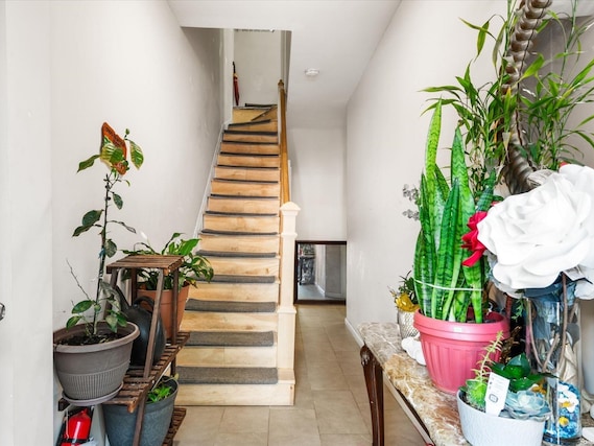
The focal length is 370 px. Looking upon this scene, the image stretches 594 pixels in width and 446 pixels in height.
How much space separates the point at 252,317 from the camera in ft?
9.70

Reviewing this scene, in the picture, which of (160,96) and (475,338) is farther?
(160,96)

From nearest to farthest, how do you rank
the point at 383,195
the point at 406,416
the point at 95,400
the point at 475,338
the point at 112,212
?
the point at 475,338, the point at 95,400, the point at 112,212, the point at 406,416, the point at 383,195

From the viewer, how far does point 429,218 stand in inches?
39.7

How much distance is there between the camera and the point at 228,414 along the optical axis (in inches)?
94.3

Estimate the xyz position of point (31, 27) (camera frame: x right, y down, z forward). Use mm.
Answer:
(-758, -557, 1047)

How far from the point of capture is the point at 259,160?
4886mm

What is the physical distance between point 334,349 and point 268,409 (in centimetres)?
136

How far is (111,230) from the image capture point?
69.5 inches

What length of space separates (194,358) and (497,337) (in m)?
2.28

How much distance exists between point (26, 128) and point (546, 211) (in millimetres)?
1261

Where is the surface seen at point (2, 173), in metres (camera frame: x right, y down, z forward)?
(-0.76, -0.13, 0.94)

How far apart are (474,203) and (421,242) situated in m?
0.17

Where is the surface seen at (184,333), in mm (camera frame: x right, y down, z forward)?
(-633, 621, 2082)

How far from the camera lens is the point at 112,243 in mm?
1335

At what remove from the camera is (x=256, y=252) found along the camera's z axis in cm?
365

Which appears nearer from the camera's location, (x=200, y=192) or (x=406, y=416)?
(x=406, y=416)

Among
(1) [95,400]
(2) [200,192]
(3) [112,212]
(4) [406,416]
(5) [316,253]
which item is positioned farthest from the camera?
(5) [316,253]

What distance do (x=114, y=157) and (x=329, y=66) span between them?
2625mm

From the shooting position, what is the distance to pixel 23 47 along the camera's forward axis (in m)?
1.01

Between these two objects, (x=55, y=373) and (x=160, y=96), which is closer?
(x=55, y=373)

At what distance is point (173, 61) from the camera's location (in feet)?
9.31

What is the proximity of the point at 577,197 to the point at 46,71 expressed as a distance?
4.60ft
